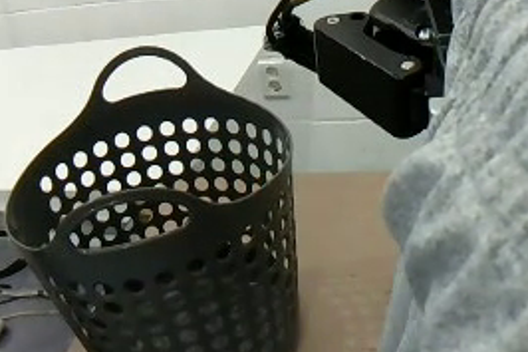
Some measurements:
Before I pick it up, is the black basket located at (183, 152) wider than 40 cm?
no

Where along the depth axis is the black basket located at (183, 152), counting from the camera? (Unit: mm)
about 670 mm

